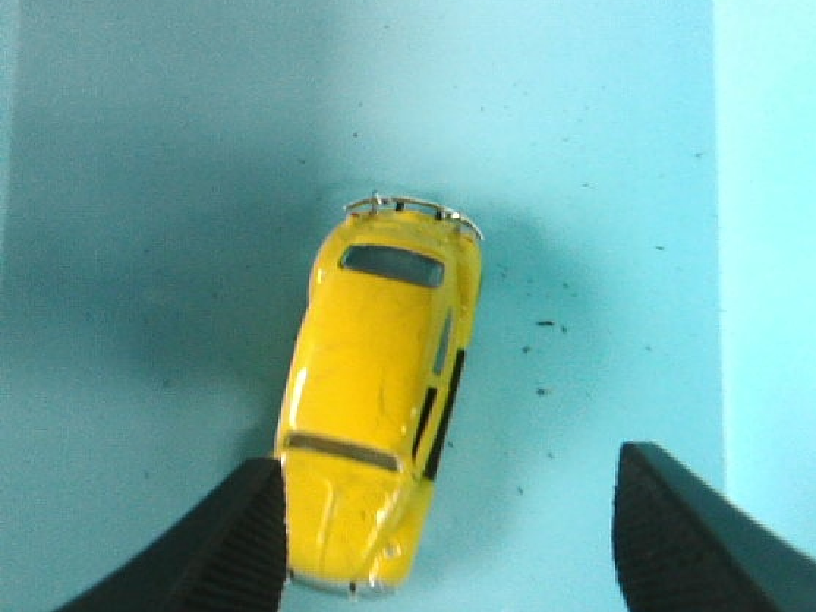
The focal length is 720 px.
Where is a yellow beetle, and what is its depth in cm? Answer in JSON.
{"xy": [396, 278], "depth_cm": 18.6}
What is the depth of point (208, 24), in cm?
22.9
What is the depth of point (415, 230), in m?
0.200
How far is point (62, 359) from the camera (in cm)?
21.5
